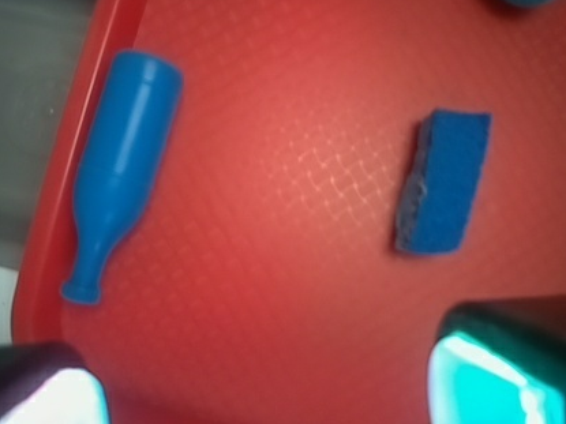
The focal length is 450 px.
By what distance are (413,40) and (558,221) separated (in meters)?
0.13

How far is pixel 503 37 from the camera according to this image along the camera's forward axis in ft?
0.82

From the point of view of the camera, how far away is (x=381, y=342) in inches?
9.21

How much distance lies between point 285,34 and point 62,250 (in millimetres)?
158

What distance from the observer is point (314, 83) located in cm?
23.9

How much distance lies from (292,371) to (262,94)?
144 millimetres

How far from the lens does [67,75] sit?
0.762 feet

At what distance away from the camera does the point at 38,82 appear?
23.2 centimetres

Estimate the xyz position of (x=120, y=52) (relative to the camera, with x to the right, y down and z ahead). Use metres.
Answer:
(-0.076, -0.075, 0.207)

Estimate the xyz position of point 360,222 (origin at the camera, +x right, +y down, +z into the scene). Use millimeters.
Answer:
(41, 6, 237)

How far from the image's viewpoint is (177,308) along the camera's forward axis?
225 mm

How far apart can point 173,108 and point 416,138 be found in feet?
0.42

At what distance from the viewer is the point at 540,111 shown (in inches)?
9.84

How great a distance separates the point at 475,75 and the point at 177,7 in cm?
16.6

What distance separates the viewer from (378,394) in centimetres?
23.2

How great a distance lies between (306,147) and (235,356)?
11.3 centimetres

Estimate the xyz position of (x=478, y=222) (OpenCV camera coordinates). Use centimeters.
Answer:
(10.6, 0.6, 24.3)

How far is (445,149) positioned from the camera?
226mm
